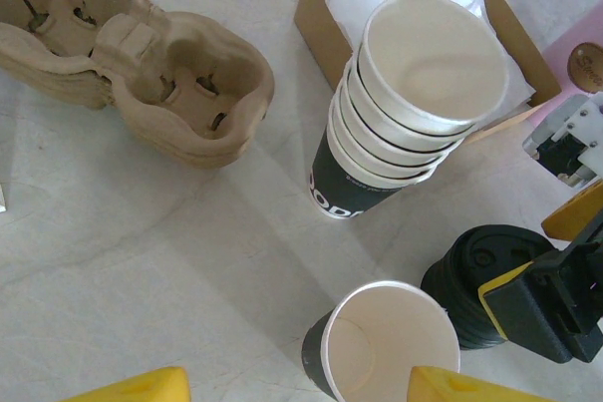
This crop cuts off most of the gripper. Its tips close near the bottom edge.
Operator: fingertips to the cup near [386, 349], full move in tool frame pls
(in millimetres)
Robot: 73 mm right, then 146 mm down, then 178 mm forward.
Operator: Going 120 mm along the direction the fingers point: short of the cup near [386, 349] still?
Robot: Yes.
